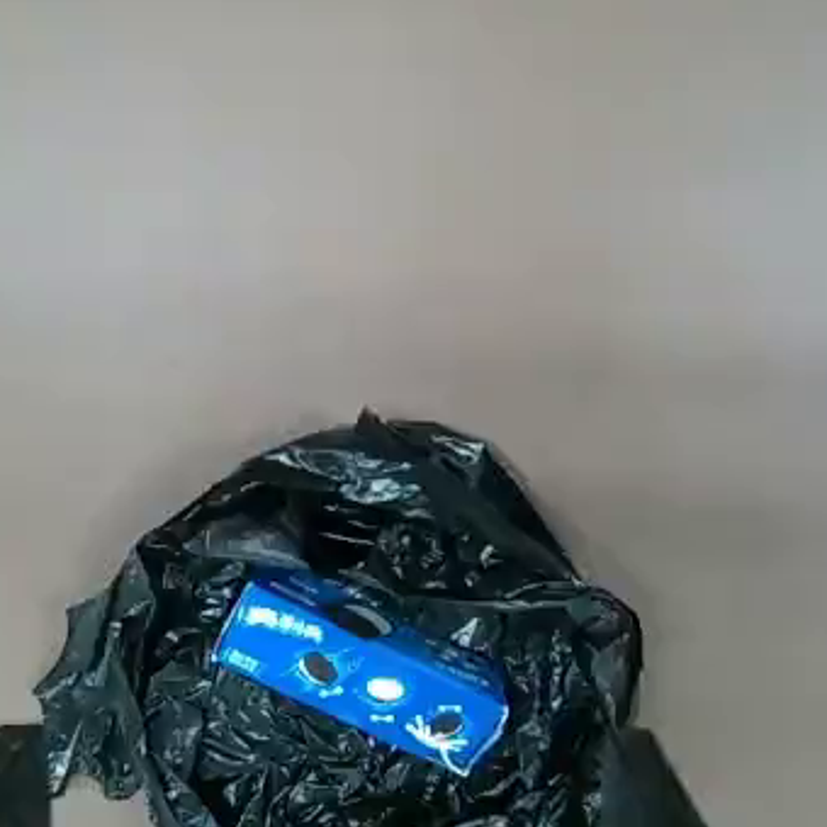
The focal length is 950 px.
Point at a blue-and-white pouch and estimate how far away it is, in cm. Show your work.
Position in the image: (363, 672)
Endpoints: (233, 615), (502, 728)
Size in pixels = sqrt((502 - 233)^2 + (728 - 615)^2) = 292 px
Real size ≈ 17.7 cm
Distance from the camera = focal length * real size / size in pixels = 950 * 17.7 / 292 = 57.6 cm
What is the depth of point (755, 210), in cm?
58.3
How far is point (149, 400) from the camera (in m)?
0.597
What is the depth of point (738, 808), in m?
0.650
